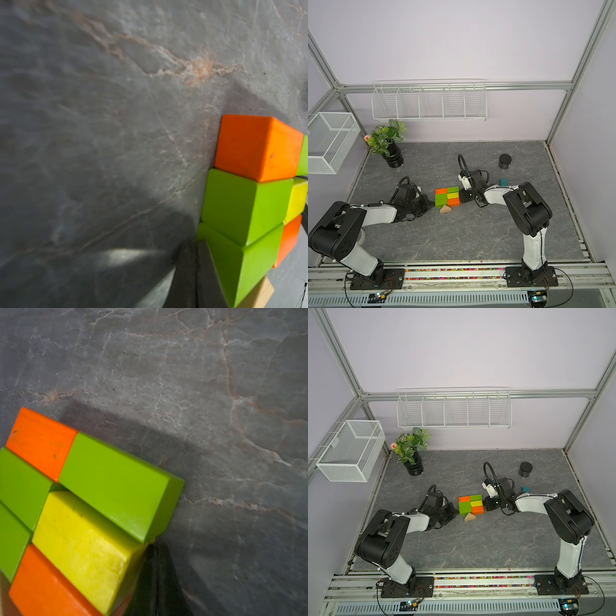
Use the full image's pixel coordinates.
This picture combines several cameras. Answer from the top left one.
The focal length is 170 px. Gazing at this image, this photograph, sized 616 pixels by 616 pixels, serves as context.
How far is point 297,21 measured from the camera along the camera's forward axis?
5.19 inches

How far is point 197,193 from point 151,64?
6.4 cm

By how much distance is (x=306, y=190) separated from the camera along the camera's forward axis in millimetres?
129

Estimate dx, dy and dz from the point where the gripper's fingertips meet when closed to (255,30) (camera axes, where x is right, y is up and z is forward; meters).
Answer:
(0.045, 0.124, 0.005)

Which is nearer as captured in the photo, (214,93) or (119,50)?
(119,50)

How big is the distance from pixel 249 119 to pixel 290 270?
37.2 centimetres

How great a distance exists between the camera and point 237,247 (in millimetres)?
78

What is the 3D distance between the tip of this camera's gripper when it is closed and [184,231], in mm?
10

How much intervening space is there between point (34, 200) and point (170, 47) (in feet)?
0.219

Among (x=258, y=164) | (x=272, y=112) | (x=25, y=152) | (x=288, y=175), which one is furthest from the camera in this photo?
(x=272, y=112)

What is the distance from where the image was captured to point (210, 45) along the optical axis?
0.081m

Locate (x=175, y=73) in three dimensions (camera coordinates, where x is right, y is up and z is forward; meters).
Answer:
(0.010, 0.032, 0.073)

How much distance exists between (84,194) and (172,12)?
7.1cm

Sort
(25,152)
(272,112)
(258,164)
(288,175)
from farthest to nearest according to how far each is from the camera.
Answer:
(272,112), (288,175), (258,164), (25,152)

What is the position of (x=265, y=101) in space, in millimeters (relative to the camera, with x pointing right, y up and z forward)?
(87, 39, 121)

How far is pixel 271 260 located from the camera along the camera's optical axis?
3.96 inches

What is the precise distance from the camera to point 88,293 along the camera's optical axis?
0.229ft

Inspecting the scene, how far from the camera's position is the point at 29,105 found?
52mm

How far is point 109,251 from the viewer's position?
0.235ft

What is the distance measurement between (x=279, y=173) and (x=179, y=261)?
0.227 feet

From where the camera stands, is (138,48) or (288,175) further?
(288,175)

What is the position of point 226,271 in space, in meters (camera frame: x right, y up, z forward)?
(0.037, -0.055, 0.082)

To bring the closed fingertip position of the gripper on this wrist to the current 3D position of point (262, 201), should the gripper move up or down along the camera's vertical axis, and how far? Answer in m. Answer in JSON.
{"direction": "up", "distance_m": 0.026}

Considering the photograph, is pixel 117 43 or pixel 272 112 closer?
pixel 117 43

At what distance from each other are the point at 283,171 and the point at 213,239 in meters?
0.054

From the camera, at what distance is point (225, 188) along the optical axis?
0.086 meters

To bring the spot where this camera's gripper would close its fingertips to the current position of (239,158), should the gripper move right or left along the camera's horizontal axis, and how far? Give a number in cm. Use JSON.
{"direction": "right", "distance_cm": 2.4}
